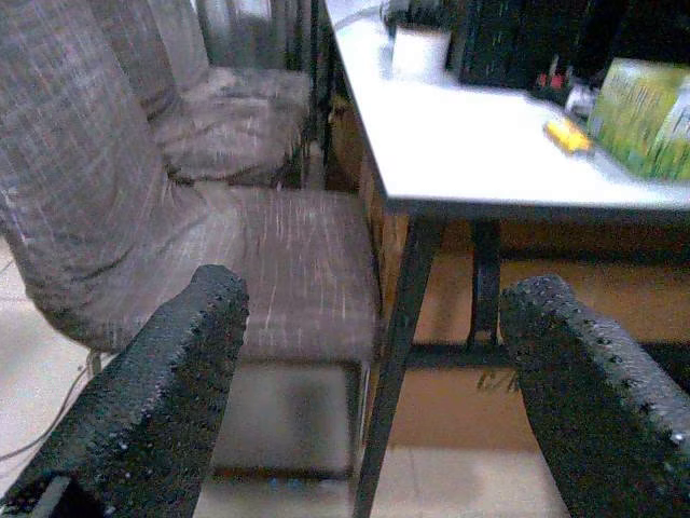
Q1. Say the depth of point (293,331).
(a) 867 mm
(b) 608 mm
A1. b

Q2. Say the depth of point (575,393).
(a) 18 mm
(b) 74 mm
(c) 37 mm
(d) 149 mm
A2. b

Q3. Say the depth of point (461,194).
(a) 495 mm
(b) 726 mm
(c) 338 mm
A3. c

Q4. Say the depth of point (265,149).
(a) 3185 mm
(b) 5491 mm
(c) 1072 mm
(d) 1848 mm
A4. c

Q5. Say the depth of point (19,41).
(a) 563 mm
(b) 1227 mm
A5. a

